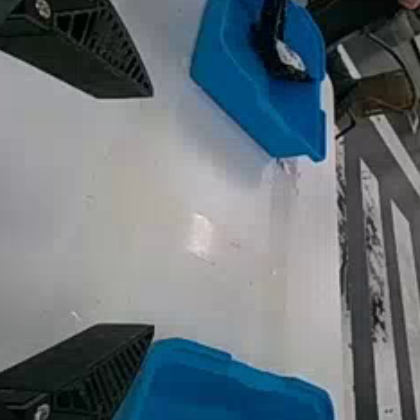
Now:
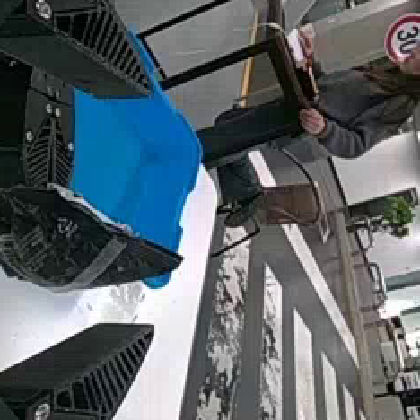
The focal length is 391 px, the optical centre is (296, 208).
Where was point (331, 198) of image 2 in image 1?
[418, 84]
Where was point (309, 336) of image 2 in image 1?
[407, 225]
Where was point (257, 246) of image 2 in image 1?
[350, 142]
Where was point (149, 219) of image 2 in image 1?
[296, 108]
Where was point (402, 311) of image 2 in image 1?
out of view
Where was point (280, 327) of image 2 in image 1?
[380, 217]
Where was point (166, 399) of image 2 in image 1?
[329, 253]
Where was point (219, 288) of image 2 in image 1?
hidden
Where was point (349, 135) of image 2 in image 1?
out of view
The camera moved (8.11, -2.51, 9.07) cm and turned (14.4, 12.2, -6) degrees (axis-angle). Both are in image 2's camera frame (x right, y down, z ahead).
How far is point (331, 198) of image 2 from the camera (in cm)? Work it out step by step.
Match in image 1: (418, 84)
Lens distortion: small
With the camera's turn undone = (418, 84) rotated by (-14.4, -12.2, 6) degrees = (334, 197)
Parallax in x = 334 - 331 = 3 px, too small to triangulate
Depth by eye: about 932.6 cm
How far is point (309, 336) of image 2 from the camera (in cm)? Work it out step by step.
Match in image 1: (407, 225)
Lens distortion: small
With the camera's turn undone = (407, 225) rotated by (-14.4, -12.2, 6) degrees = (316, 332)
Parallax in x = 316 - 309 = 7 px, too small to triangulate
Depth by eye: about 424.9 cm
